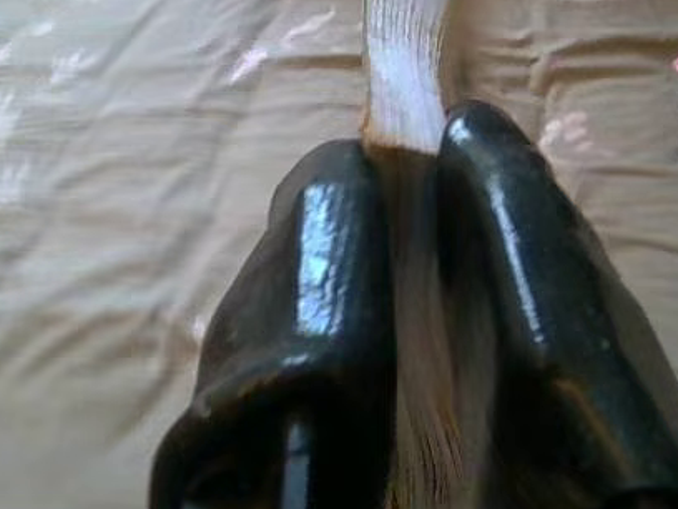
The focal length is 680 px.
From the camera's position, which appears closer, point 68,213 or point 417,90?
point 417,90

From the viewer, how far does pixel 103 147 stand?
2.045 ft

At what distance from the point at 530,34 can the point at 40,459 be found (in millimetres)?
562

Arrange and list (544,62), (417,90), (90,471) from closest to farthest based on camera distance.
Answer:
1. (417,90)
2. (90,471)
3. (544,62)

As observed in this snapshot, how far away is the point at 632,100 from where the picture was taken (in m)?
0.579

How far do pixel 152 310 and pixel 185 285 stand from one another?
0.097ft

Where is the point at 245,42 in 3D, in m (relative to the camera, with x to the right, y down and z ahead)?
(-0.100, -0.225, 0.701)

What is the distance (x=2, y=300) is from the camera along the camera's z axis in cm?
52.4

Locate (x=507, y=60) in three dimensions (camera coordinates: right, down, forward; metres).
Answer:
(0.165, -0.191, 0.632)

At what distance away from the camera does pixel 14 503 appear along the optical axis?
42.7cm

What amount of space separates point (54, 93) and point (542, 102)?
0.483 meters

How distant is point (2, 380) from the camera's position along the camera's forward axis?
48.1 centimetres

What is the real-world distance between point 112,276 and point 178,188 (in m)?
0.098

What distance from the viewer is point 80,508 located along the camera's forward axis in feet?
1.375

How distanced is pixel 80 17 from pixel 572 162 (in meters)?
0.571

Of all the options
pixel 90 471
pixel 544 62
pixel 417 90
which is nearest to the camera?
pixel 417 90

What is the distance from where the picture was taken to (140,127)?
0.636 metres

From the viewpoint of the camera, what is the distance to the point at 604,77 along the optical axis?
603mm

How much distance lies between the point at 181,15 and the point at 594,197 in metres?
0.494

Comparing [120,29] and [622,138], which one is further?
[120,29]

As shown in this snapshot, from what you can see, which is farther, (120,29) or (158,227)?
(120,29)

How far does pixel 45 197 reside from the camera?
0.591 metres

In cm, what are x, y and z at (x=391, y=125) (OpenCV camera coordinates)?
(0.6, -1.6, 8.0)
